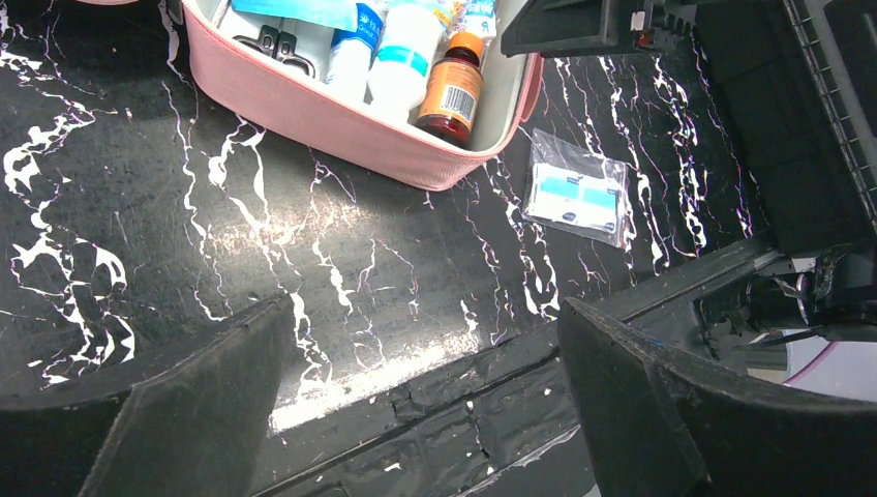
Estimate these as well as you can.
Q1. Counting objects from the left edge of the photo, would the brown bottle seen at (x=455, y=83) be counted before the kit?
A1. no

Q2. Quick one, camera's view: which side of the kit is closer to the gripper, right or left?
A2. right

